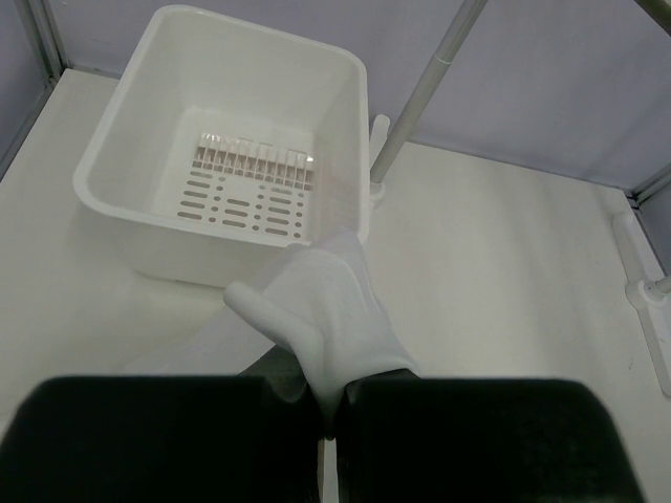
Pixel (124, 162) lies at roughly 439 millimetres from the camera.
Taking depth into account, pixel (74, 345) and pixel (391, 371) are 469 millimetres apart.
The photo places pixel (430, 210) at a depth of 694 millimetres.
Judging by eye, pixel (351, 378) is 80 millimetres from the camera.
